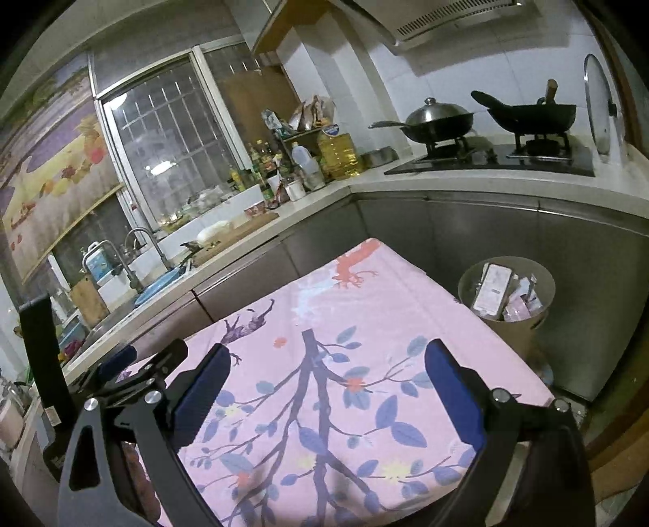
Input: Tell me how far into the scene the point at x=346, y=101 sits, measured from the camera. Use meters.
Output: 1.140 meters
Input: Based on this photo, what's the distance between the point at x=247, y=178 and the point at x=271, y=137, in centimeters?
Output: 27.7 centimeters
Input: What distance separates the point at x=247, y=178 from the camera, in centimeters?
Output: 130.8 centimeters
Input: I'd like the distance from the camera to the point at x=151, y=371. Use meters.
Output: 0.131 meters
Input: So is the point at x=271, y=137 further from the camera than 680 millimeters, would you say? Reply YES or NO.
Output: YES
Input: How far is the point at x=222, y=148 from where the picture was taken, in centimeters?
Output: 134.6 centimeters
